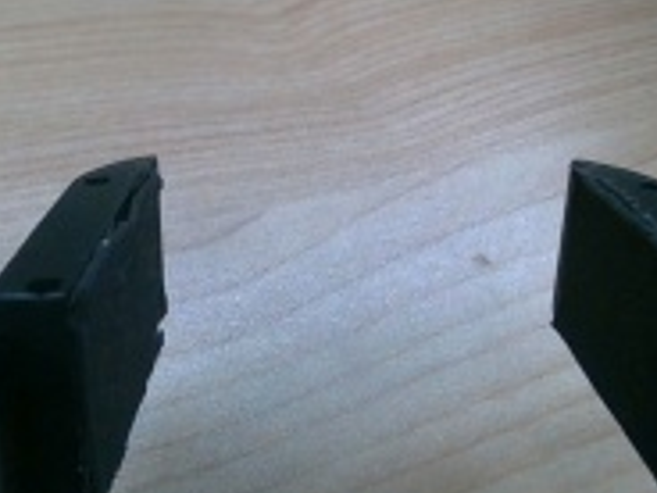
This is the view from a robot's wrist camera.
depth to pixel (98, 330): 7.3 cm
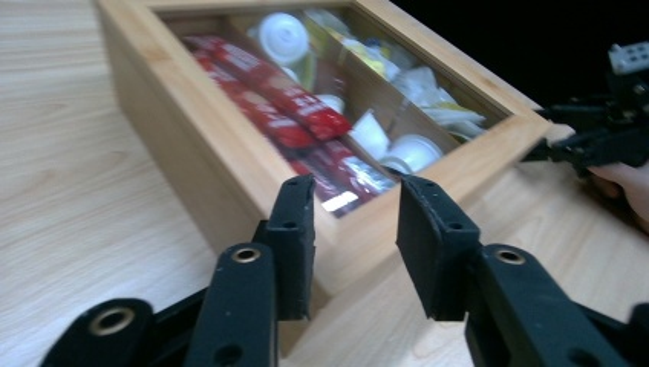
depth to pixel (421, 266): 8.4 cm
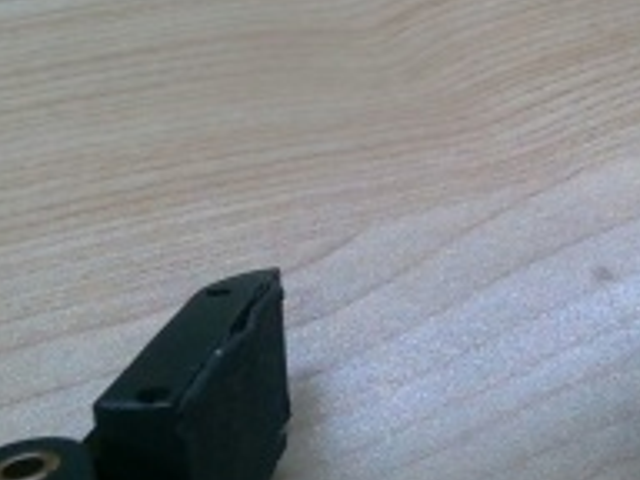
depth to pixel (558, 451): 9.8 cm
